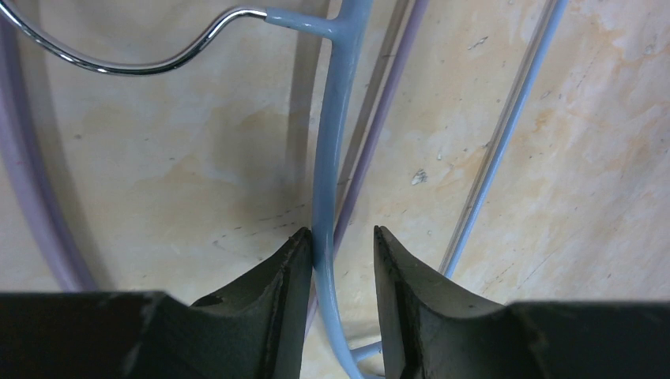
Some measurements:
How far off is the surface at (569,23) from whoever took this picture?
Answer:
16.5 centimeters
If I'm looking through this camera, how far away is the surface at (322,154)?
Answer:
12.9 centimeters
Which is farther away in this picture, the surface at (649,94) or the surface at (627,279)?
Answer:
the surface at (627,279)
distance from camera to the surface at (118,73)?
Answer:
9.7 centimeters
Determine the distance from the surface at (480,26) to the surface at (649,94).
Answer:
17.0 centimeters
